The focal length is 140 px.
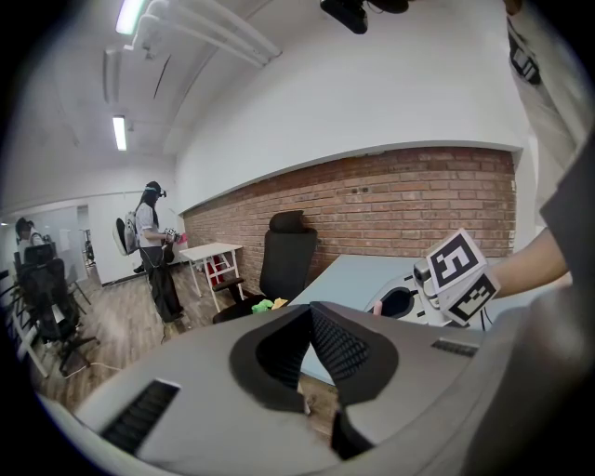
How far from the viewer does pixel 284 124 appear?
892 millimetres

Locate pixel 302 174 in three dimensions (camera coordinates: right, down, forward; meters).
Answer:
(-0.005, -0.466, 1.028)

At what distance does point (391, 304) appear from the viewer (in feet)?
0.633

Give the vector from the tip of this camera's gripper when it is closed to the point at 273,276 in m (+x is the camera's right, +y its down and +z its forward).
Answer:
(-0.225, 0.255, 0.886)

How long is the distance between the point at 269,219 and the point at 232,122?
1.206m

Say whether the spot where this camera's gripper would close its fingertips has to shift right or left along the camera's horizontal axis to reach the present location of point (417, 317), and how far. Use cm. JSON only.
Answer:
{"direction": "right", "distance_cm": 13.4}

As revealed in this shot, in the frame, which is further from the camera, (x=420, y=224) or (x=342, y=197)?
(x=342, y=197)

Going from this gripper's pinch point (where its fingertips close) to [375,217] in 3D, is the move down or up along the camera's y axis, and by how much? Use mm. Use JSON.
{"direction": "up", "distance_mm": 163}

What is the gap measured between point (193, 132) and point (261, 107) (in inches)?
80.19

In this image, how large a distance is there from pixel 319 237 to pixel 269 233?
16.20 inches

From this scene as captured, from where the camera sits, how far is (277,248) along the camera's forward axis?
1.047 m

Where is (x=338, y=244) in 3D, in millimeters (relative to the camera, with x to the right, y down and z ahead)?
(249, 72, 961)

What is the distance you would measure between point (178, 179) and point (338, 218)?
3.720 meters

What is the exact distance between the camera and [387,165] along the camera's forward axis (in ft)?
2.365

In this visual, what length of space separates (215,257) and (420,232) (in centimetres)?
216.4

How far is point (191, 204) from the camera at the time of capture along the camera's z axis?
2.051 meters

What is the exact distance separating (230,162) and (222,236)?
992 mm

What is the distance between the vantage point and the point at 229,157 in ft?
4.256

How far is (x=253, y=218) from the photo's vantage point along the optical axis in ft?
4.546

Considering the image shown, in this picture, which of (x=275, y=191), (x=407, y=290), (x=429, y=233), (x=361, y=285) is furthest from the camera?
(x=275, y=191)

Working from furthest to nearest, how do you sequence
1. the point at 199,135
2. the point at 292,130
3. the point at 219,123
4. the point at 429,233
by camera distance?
the point at 199,135, the point at 219,123, the point at 292,130, the point at 429,233

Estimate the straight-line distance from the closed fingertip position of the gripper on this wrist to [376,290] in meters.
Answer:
0.511

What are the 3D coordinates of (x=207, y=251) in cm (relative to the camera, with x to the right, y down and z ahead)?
(-106.1, 18.7, 137.8)

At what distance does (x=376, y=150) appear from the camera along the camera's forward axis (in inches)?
26.58

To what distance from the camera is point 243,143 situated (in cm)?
115.4

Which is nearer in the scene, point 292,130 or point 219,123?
point 292,130

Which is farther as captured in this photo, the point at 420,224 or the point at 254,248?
the point at 254,248
